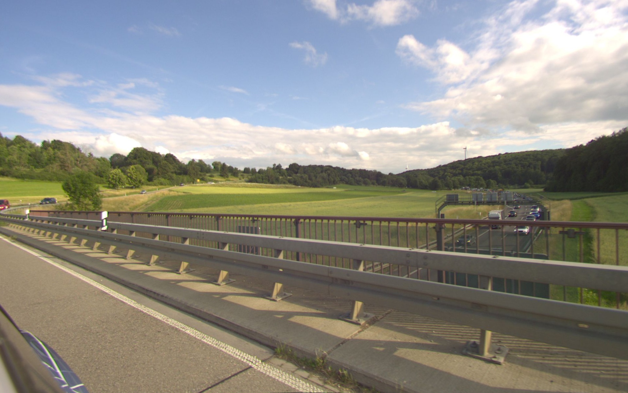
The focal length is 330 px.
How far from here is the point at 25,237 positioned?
1539 cm

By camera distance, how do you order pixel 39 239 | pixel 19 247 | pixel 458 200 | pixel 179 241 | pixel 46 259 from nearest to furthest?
pixel 179 241, pixel 46 259, pixel 19 247, pixel 39 239, pixel 458 200

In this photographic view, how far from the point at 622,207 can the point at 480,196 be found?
4384cm

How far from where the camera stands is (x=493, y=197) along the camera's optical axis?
1853 inches

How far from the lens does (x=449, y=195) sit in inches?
1997

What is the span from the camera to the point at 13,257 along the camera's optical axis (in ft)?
31.4

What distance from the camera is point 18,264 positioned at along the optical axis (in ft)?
26.8

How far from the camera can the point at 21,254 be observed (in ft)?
33.4

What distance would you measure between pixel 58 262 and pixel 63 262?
0.11 meters

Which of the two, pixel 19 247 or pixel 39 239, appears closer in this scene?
pixel 19 247

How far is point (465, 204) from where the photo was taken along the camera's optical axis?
159 ft

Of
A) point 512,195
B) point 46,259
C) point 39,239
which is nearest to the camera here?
point 46,259

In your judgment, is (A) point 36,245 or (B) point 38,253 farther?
(A) point 36,245

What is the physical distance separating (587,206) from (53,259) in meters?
99.7

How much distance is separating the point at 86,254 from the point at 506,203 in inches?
1946

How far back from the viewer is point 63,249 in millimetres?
10196

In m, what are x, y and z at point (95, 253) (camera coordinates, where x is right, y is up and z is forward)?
(-5.79, -1.53, 8.85)

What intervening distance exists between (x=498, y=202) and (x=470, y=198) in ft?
12.5

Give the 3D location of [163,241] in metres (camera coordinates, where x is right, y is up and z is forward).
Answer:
(-3.97, -1.22, 8.87)

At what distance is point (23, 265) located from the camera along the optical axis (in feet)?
26.7

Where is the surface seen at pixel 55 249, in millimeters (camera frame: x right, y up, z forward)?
(-8051, -1669, 10350)

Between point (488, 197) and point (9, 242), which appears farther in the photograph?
point (488, 197)

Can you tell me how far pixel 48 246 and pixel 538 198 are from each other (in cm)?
5034
